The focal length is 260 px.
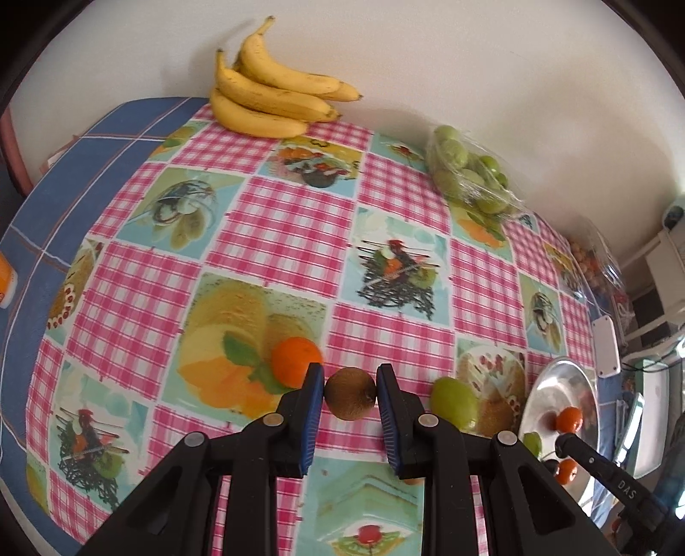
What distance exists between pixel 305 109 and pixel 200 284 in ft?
0.803

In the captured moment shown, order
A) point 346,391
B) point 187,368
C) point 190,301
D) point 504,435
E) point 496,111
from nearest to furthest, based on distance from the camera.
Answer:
1. point 504,435
2. point 346,391
3. point 187,368
4. point 190,301
5. point 496,111

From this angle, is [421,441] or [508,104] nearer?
[421,441]

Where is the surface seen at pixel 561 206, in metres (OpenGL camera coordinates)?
(0.457, 0.203, -0.393)

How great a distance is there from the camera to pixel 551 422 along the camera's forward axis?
0.236 metres

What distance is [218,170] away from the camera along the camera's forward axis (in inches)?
9.83

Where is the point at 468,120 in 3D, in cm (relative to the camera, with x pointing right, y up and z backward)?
(20.1, 29.9, -32.5)

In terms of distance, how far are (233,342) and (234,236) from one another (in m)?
0.101

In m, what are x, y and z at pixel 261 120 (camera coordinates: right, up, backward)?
(-0.113, 0.238, -0.271)

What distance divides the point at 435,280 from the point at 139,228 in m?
0.315

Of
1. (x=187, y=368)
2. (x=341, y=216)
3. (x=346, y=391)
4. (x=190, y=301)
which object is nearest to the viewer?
(x=346, y=391)

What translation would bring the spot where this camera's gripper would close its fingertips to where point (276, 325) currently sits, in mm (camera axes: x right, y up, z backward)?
(-56, 16, -72)

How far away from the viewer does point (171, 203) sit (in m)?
0.219

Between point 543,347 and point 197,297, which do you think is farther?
point 543,347

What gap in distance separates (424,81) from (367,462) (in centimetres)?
48.5

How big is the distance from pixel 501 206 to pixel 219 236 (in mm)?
373

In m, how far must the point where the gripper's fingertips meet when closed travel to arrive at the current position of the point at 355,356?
0.080

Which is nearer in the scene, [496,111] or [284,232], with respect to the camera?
[284,232]

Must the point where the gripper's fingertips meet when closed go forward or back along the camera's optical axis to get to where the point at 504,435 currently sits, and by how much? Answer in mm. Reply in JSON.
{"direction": "back", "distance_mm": 70}

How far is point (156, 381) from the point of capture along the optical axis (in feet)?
0.512

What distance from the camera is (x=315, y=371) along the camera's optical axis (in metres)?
0.107

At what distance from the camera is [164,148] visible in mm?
247

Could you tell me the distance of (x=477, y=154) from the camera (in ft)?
1.059

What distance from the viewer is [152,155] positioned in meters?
0.237

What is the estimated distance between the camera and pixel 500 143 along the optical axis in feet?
1.118

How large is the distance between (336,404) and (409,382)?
0.396 feet

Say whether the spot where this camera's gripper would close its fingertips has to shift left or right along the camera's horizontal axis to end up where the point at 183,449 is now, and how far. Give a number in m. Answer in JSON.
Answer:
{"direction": "left", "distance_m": 0.046}
